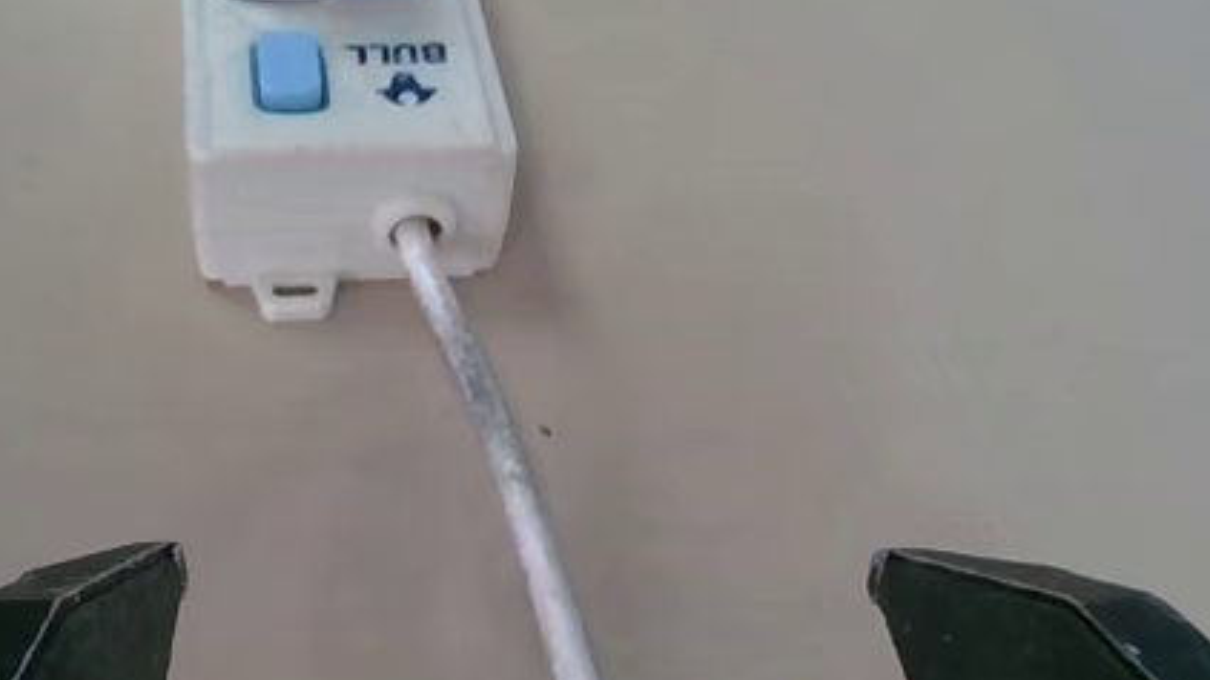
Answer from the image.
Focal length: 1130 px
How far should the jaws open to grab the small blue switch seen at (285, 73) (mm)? Looks like 12 mm.
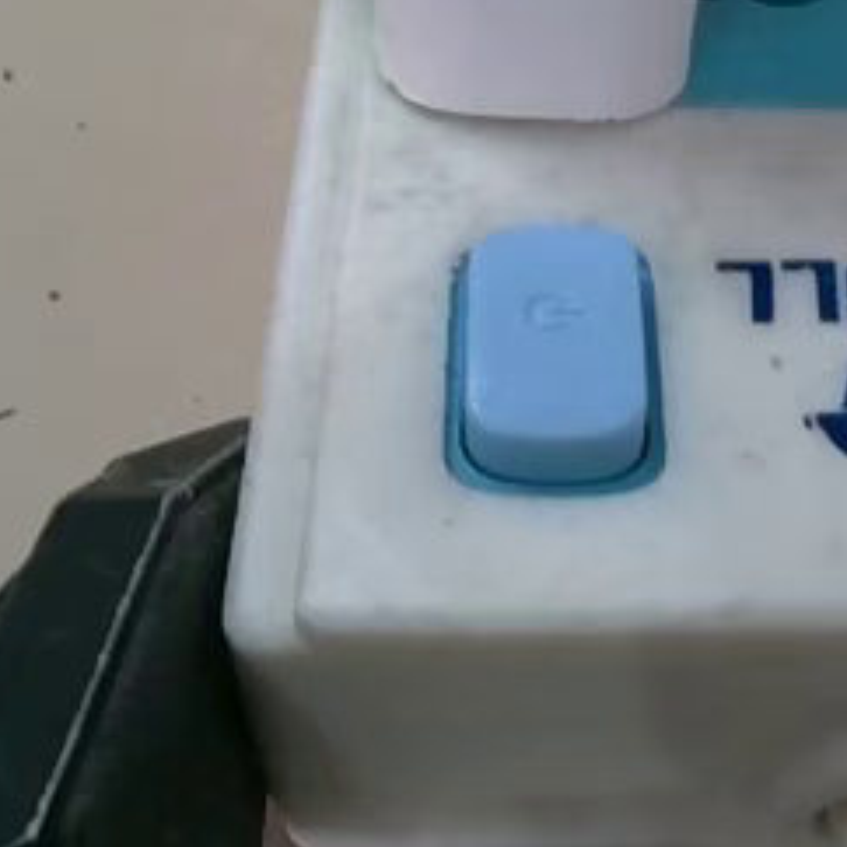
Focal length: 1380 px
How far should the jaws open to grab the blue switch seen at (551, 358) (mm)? Looks like 12 mm.
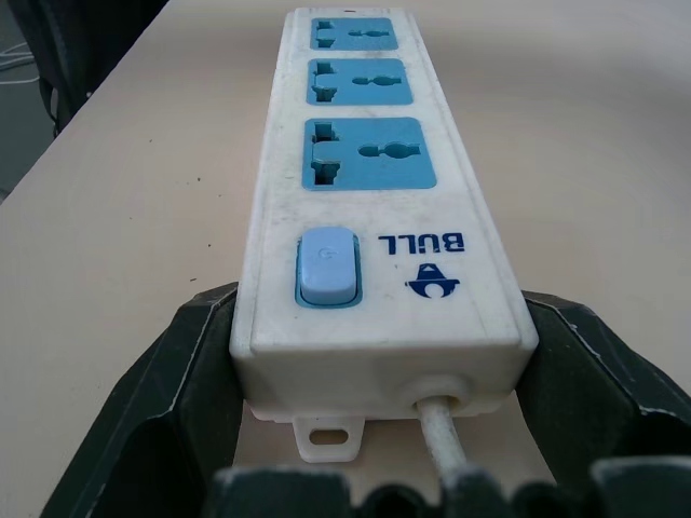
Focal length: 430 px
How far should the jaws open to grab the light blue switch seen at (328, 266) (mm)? Looks like 11 mm.
